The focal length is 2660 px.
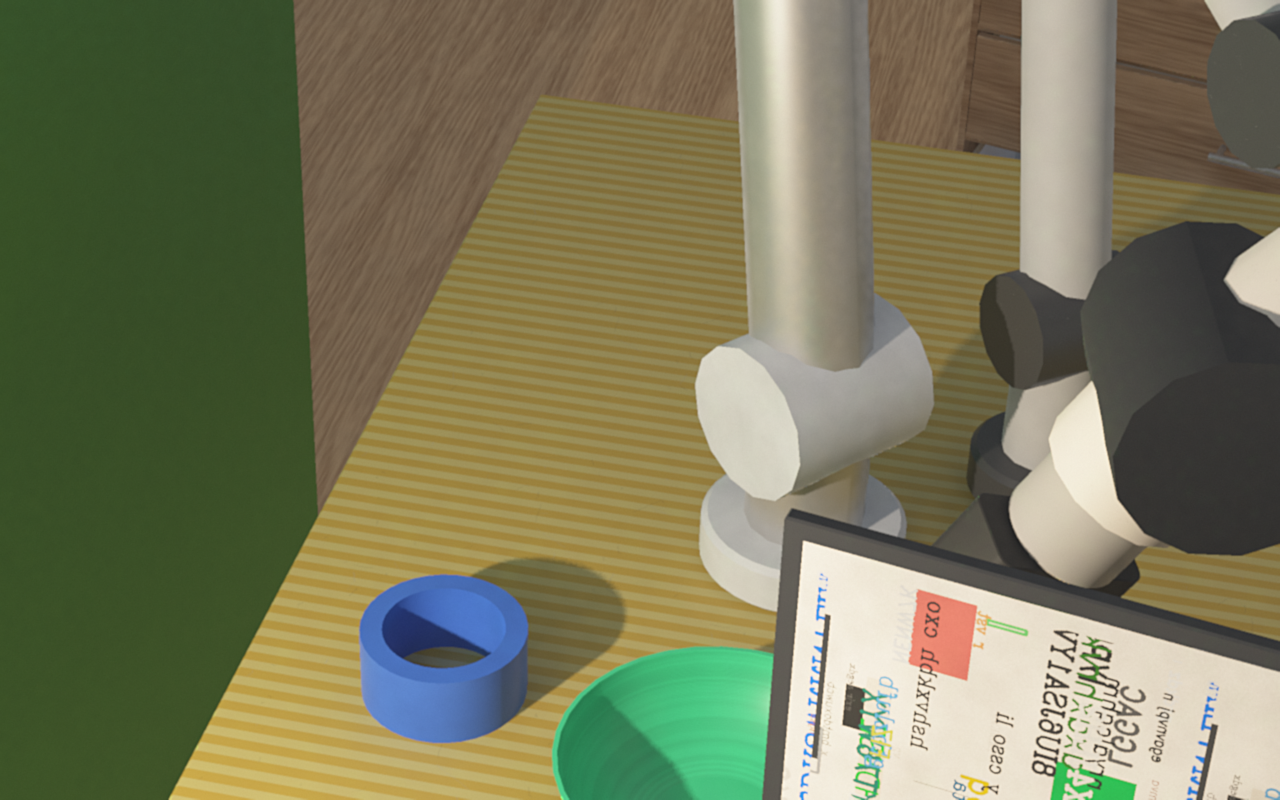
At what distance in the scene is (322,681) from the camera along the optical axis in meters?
1.66

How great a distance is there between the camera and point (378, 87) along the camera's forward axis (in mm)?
3753

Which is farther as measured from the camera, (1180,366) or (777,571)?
(777,571)

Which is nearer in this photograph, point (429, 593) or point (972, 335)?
point (429, 593)

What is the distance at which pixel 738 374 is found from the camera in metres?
1.66

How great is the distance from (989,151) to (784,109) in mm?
1922

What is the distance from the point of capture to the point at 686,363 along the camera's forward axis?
195.7 centimetres

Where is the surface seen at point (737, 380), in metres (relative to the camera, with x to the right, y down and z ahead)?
(0.061, -0.012, 1.665)

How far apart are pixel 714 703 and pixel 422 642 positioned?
0.650 feet

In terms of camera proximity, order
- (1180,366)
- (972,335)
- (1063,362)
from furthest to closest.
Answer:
(972,335) > (1063,362) > (1180,366)

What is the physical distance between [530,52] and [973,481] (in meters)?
2.14

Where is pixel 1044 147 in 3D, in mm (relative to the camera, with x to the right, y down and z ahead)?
(257, -161, 1689)

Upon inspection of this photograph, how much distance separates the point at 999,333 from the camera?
5.785 ft

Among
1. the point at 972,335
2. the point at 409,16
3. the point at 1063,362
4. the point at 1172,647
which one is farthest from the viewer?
the point at 409,16

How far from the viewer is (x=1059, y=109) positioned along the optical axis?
1.67m

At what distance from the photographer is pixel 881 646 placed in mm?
1083

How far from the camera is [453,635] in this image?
5.520 feet

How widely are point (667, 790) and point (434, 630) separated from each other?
0.643ft

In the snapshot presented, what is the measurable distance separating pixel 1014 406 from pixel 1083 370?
0.205 ft

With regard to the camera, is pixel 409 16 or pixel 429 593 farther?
pixel 409 16

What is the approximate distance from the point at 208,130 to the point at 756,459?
67.0 cm

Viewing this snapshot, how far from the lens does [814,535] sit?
1066mm

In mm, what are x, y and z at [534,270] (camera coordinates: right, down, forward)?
(-82, -100, 2054)
